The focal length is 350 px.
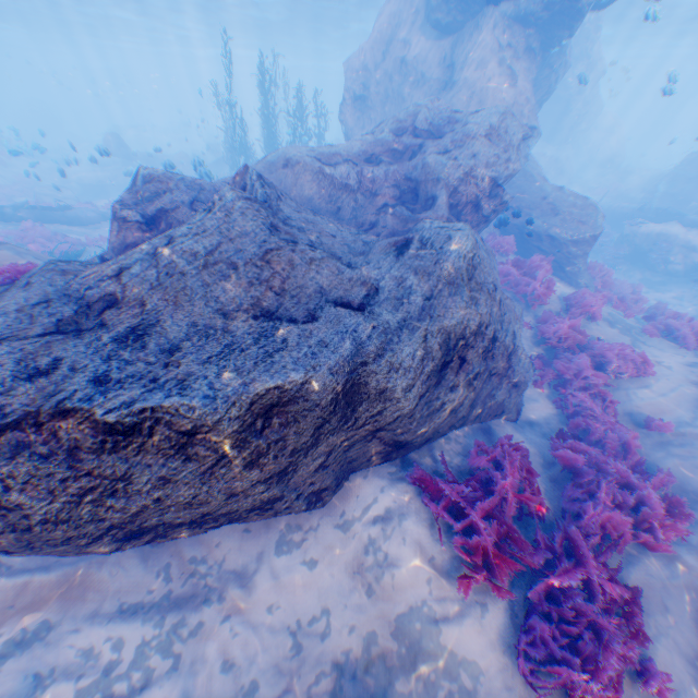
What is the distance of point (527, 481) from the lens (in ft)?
18.2

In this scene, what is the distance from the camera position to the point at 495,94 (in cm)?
1357

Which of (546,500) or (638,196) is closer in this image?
(546,500)

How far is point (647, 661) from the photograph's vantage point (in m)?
4.06

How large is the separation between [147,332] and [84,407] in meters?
1.07

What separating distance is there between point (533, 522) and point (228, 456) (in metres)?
4.53

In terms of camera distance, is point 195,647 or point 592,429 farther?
point 592,429

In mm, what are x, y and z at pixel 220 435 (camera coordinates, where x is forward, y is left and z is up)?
(3436, 1261, -854)

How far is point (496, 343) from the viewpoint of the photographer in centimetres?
595

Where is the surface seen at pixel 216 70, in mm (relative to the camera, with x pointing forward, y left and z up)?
(74375, 28239, 59384)

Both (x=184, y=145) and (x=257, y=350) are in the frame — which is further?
(x=184, y=145)

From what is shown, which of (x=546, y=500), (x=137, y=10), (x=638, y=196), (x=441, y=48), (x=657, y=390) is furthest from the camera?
(x=137, y=10)

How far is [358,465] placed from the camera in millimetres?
5082

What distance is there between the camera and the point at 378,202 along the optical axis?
30.3 feet

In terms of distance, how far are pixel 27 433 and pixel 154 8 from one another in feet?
146

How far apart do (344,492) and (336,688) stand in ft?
6.69

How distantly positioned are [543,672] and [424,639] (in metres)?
1.36

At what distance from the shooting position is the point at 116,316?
3988 millimetres

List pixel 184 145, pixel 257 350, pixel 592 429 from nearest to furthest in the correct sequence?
pixel 257 350 < pixel 592 429 < pixel 184 145

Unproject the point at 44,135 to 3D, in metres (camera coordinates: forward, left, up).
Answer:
(16.44, 14.36, 10.04)

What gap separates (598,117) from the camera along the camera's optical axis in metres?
35.1

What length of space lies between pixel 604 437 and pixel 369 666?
608 centimetres

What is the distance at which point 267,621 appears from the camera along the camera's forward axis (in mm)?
4234
